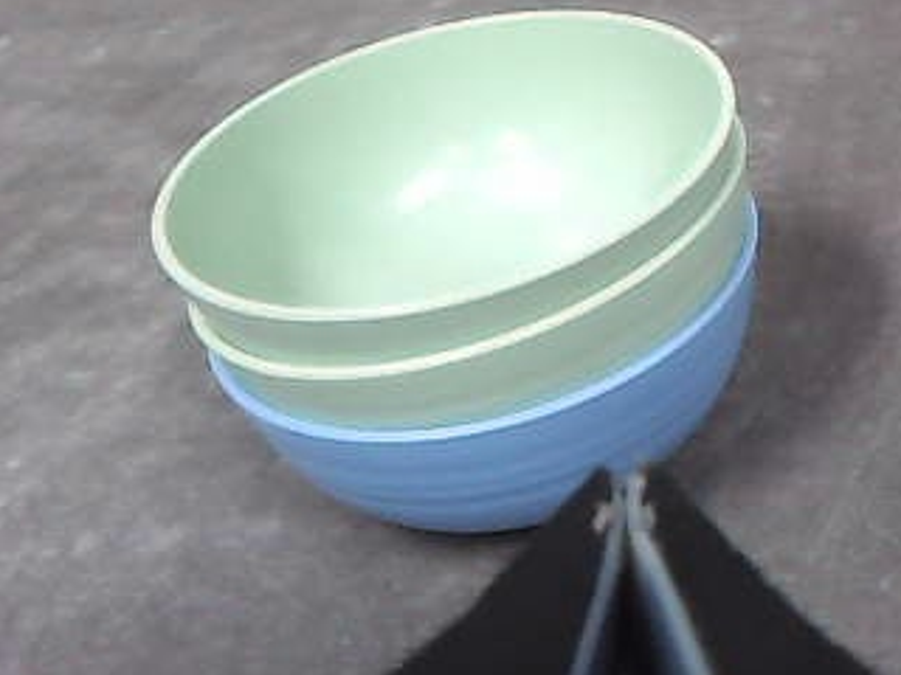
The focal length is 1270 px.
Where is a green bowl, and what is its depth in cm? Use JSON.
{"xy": [451, 181], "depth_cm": 36.7}
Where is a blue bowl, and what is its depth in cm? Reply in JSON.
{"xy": [502, 471], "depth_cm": 26.8}
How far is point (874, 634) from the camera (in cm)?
26.6
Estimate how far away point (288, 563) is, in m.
0.315
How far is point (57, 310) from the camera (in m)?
0.435
